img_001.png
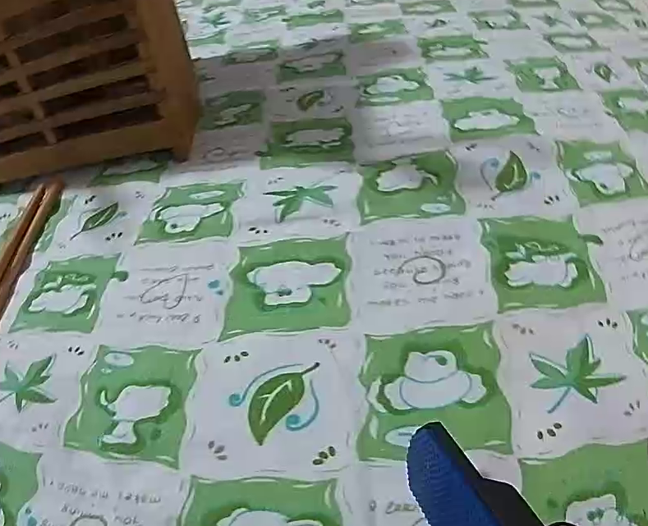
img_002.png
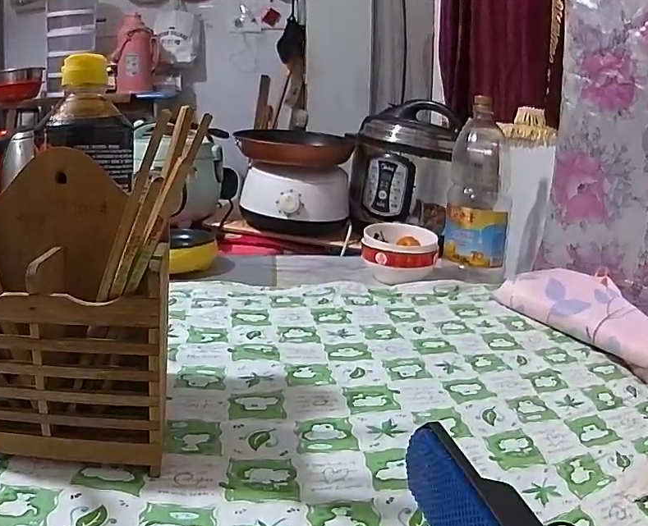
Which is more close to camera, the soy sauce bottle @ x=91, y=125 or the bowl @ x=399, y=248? soy sauce bottle
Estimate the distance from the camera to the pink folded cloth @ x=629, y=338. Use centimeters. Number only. 48.0
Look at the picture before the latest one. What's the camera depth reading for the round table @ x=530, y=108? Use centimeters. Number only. 23.9
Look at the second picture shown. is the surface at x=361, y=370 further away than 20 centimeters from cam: yes
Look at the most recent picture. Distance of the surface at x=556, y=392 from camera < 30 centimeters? no
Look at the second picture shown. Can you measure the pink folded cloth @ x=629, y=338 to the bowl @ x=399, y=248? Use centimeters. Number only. 34.9
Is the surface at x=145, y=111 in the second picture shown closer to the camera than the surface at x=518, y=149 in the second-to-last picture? no
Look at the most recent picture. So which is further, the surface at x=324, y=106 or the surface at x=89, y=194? surface at x=324, y=106
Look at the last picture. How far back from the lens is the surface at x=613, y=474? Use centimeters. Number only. 30.6
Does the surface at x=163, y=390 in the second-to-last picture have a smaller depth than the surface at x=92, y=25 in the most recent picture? yes
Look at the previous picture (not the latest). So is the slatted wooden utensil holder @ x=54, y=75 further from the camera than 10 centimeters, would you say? yes
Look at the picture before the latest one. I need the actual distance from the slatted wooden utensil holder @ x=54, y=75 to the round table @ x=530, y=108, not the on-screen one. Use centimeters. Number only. 24.2
